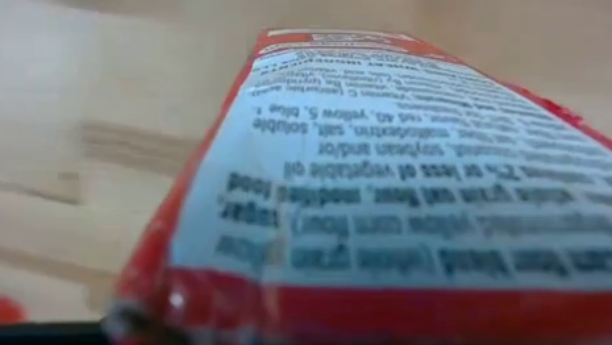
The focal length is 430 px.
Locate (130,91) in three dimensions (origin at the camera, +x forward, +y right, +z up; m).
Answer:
(0.176, -0.072, 0.033)

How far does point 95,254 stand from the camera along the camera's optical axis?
0.686 feet

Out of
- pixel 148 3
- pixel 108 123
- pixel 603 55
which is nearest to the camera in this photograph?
pixel 603 55

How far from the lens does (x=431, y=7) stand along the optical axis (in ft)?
0.473

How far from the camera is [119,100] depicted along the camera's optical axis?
179mm

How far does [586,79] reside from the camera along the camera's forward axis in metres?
0.142

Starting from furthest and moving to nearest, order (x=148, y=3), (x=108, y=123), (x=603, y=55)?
(x=108, y=123) → (x=148, y=3) → (x=603, y=55)

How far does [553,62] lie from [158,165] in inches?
6.17

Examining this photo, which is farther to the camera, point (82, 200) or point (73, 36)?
point (82, 200)

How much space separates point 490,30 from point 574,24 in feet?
0.085

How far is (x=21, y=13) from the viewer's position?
0.572ft

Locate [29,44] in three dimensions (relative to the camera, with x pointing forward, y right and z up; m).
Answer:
(0.178, -0.116, 0.054)

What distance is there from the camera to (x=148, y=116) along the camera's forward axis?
0.586 feet

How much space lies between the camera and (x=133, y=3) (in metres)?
0.164

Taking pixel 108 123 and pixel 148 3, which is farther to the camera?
pixel 108 123

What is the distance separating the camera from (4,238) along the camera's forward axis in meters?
0.217

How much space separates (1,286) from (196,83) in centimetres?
16.4

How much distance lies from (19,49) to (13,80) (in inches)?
0.58

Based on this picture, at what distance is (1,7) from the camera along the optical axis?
0.175 meters

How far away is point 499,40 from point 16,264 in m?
0.247

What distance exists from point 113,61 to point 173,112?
0.032m

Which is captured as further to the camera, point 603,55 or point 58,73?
point 58,73

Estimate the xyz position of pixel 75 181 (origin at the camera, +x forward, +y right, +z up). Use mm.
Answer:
(197, -106, -4)
